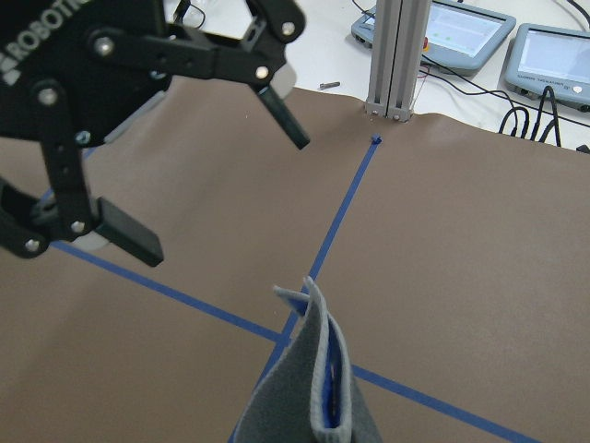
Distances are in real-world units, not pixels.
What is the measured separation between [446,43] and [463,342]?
68.2 cm

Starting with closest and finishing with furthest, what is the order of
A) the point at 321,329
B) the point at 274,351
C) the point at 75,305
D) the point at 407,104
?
the point at 321,329 < the point at 274,351 < the point at 75,305 < the point at 407,104

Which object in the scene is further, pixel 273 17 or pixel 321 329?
pixel 321 329

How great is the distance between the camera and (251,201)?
57.3 cm

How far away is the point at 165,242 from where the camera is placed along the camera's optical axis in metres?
0.543

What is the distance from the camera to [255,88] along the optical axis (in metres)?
0.174

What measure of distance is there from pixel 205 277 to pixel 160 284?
0.053 m

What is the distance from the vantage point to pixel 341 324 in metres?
0.462

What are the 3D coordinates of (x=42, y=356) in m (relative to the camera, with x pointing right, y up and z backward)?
(-0.276, -0.148, -0.462)

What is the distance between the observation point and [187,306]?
0.487m

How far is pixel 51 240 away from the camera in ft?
0.572

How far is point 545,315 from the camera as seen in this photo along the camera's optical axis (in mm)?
453

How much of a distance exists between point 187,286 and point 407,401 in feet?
0.889

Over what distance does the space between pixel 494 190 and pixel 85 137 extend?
522 mm

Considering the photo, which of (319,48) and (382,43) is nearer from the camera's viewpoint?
(382,43)

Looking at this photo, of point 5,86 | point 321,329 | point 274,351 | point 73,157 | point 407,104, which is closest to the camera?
point 5,86

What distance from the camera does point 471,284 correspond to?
480 millimetres

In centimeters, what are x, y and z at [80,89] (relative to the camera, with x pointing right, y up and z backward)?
(-7.4, 4.5, -14.6)

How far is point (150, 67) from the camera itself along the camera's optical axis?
5.85 inches

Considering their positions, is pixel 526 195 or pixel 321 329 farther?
pixel 526 195

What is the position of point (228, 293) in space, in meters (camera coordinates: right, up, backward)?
(-0.079, -0.085, -0.493)

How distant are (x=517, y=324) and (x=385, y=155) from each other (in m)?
0.278

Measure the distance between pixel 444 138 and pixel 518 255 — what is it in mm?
204
